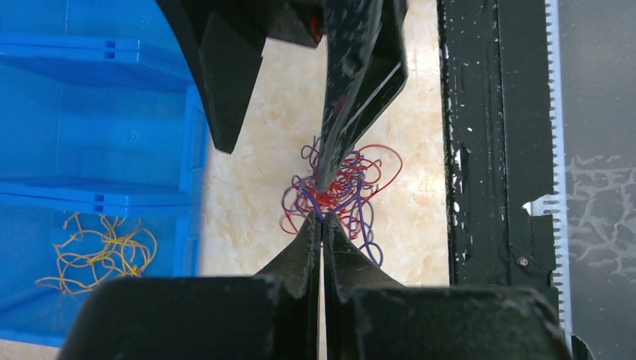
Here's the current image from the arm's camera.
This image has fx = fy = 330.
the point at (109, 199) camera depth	31.8 centimeters.
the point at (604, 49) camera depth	37.0 centimeters.
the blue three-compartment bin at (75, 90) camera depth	43.2 centimeters.
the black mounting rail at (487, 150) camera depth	38.9 centimeters.
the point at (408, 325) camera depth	3.2 centimeters.
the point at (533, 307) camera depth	3.4 centimeters.
